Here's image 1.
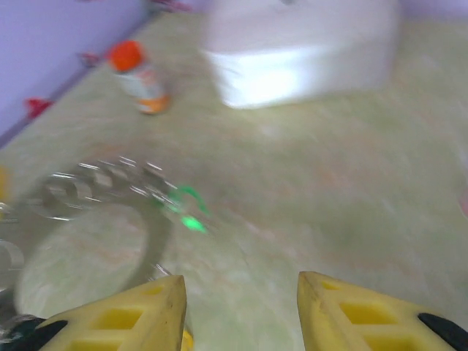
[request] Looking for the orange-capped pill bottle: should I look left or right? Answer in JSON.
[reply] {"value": "left"}
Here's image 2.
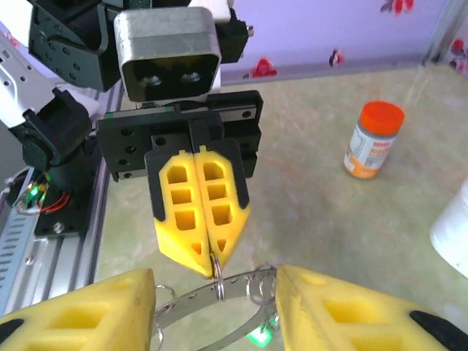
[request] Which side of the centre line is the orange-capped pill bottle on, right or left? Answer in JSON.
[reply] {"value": "right"}
